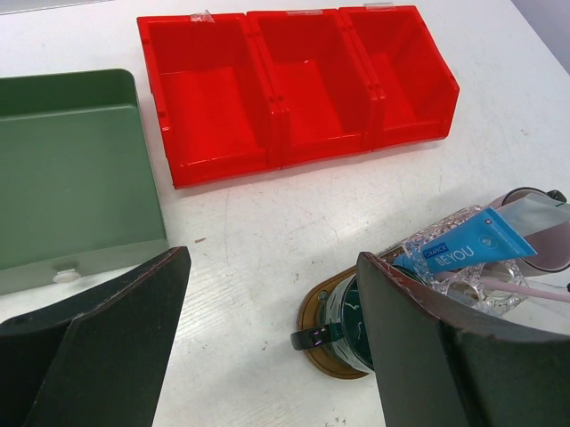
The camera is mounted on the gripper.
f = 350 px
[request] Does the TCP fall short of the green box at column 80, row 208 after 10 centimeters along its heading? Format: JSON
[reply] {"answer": true}
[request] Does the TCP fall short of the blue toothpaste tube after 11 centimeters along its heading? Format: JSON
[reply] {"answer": false}
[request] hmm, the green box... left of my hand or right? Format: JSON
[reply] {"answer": "left"}
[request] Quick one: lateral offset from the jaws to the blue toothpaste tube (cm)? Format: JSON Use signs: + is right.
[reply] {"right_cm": 16.0}
